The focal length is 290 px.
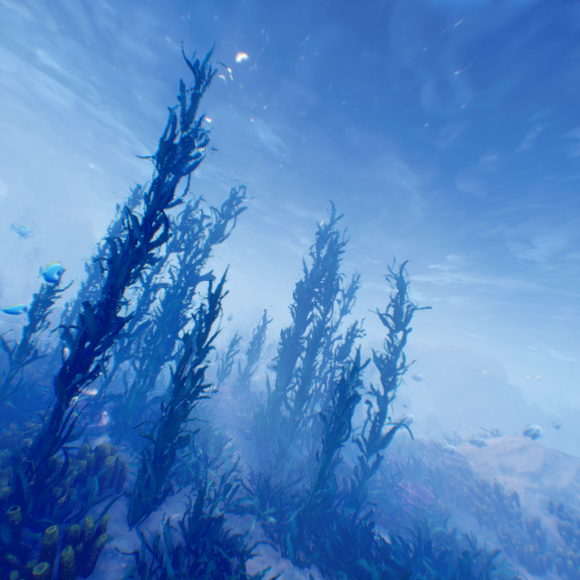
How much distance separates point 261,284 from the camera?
5222 centimetres

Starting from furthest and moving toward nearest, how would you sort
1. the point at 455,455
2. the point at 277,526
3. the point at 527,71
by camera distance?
the point at 455,455
the point at 527,71
the point at 277,526

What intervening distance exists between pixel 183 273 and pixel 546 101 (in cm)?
1149

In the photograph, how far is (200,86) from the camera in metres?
5.16

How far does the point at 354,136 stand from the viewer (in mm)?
11633

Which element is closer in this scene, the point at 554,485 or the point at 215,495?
the point at 215,495

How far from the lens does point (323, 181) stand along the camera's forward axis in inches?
604

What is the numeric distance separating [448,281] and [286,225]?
1352cm

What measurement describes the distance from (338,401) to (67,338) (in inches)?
214

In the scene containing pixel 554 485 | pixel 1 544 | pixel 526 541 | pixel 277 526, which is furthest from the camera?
pixel 554 485

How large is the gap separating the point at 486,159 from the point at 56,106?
22272 mm

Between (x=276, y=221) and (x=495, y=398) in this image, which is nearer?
(x=276, y=221)

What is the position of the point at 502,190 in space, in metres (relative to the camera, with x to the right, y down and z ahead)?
(8.71, -4.07, 11.89)

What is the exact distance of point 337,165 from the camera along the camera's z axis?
13703 millimetres

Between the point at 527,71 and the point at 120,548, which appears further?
the point at 527,71

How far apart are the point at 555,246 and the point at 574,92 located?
920cm

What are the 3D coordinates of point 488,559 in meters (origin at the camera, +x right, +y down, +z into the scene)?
(3.99, 5.41, 5.82)

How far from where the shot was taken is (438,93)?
891 centimetres

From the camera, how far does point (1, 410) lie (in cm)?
696

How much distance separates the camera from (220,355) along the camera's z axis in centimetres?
2383

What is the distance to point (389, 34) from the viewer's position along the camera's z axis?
7805mm

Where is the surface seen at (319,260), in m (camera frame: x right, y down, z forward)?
(1.04, -1.04, 10.26)

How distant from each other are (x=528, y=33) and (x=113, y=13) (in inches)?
489
